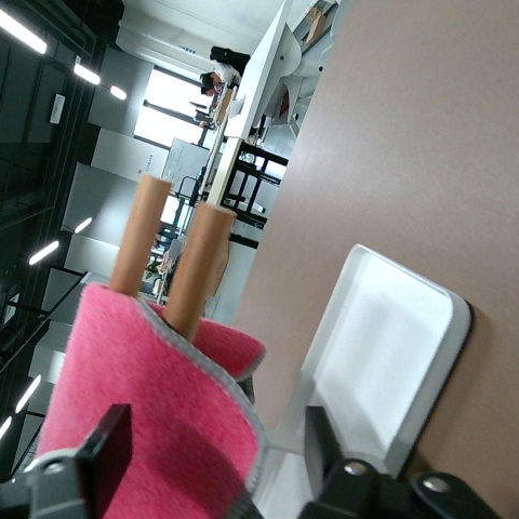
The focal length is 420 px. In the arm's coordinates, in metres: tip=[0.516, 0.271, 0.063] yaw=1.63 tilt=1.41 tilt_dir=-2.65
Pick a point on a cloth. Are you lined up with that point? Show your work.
Cloth: at (198, 435)
Where the gripper would land if lowered straight down: (217, 422)
Offset right in the picture ≈ 0.005 m (measured in the arm's xy plane; from this camera angle, the point appears left of the landing spot)
Offset up in the picture ≈ -0.011 m
Picture right, in the arm's axes = (cos(yaw), sin(yaw)) = (cos(1.63), sin(1.63)) = (-0.059, 0.998)
Picture up, in the arm's axes = (-sin(yaw), cos(yaw)) = (-0.998, -0.059)
Move = offset right × picture right + offset up × picture up = 0.005 × (-0.059, 0.998) + (-0.011) × (-0.998, -0.059) = (0.011, 0.006) m
Goal = tip + move = (0.516, 0.271) + (0.011, 0.006) = (0.527, 0.277) m
Length of the move = √(0.011² + 0.006²) = 0.013 m
Lined up (within 0.02 m)? 0.013 < 0.02, so yes
